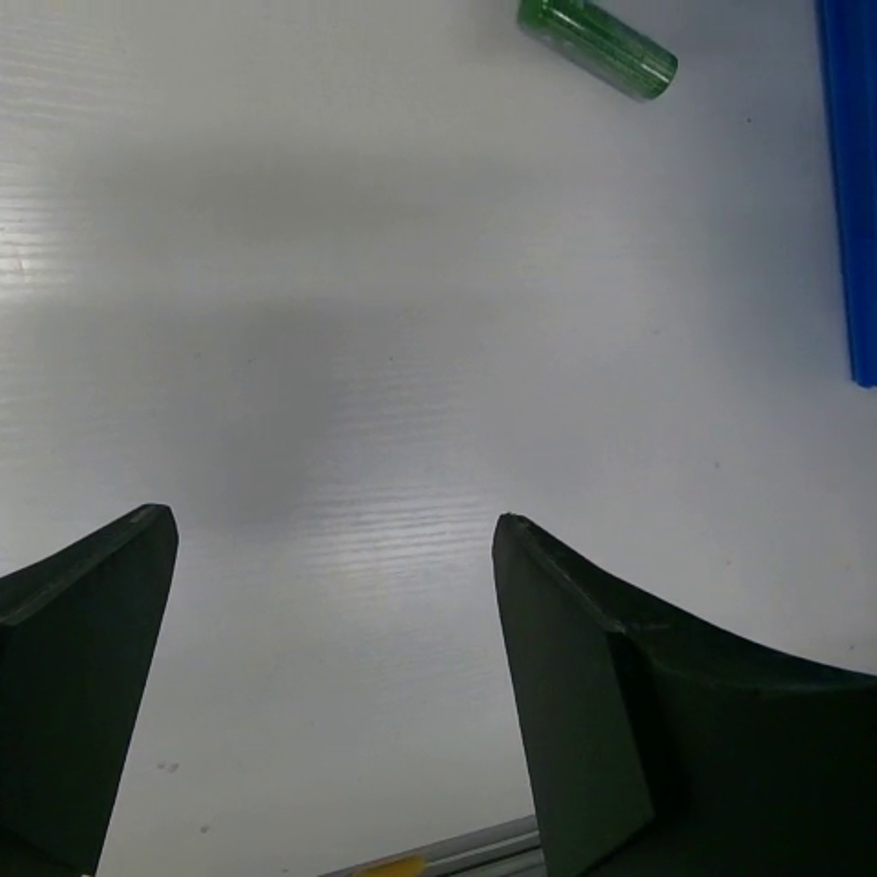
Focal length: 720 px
Seen from the wrist camera, the green tube is offset from the fingertips by 11 cm right.
